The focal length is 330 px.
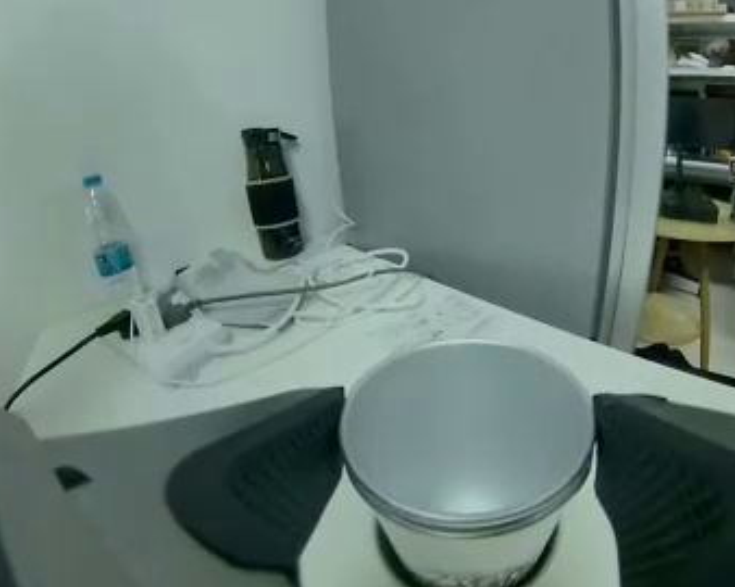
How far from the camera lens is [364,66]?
494 millimetres

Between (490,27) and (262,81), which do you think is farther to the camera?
(262,81)

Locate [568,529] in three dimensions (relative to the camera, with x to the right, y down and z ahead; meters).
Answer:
(0.113, 0.156, 0.163)

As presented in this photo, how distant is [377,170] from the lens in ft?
1.89

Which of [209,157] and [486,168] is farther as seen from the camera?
[209,157]

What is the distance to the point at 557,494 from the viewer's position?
6.4cm

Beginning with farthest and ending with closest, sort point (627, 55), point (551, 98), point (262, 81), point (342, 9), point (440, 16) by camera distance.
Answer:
point (262, 81) > point (342, 9) > point (440, 16) > point (551, 98) > point (627, 55)

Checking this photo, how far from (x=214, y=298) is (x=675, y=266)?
217.7cm

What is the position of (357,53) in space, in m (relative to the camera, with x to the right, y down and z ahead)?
(-0.040, -0.412, 0.491)

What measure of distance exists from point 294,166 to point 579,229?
1.869 feet

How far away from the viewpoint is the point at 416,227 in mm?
562

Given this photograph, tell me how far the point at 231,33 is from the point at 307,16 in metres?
0.17

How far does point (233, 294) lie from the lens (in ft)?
1.58

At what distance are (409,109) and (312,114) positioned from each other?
11.05 inches

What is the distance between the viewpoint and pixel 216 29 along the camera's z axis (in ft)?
1.65

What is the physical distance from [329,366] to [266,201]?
1.302ft

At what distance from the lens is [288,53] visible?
580 mm

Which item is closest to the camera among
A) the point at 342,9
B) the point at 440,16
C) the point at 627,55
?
the point at 627,55

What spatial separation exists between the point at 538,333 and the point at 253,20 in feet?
2.43

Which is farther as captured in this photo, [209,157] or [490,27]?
[209,157]

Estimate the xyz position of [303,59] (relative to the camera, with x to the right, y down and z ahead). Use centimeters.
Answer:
(-16.1, -47.4, 59.9)

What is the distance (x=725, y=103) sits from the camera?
1102 mm

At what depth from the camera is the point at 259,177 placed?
2.028 feet
